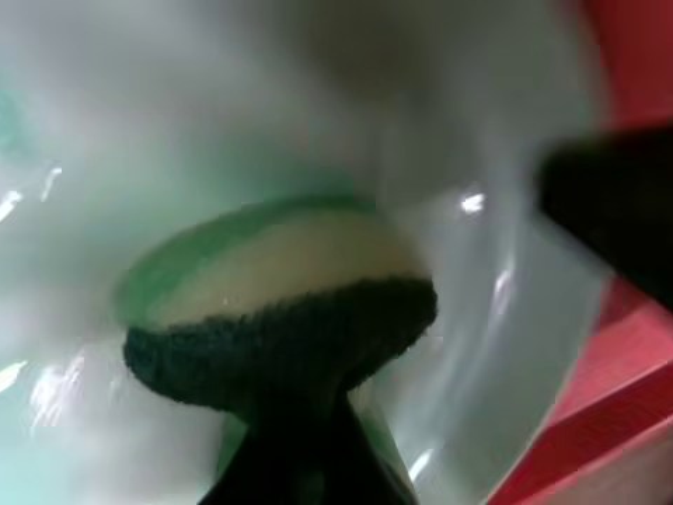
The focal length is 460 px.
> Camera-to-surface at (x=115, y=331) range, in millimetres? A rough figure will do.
80 mm.
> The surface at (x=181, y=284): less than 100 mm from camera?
Yes.
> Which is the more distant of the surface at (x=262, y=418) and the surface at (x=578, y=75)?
The surface at (x=578, y=75).
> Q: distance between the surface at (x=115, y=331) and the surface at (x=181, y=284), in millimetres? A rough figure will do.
17 mm.
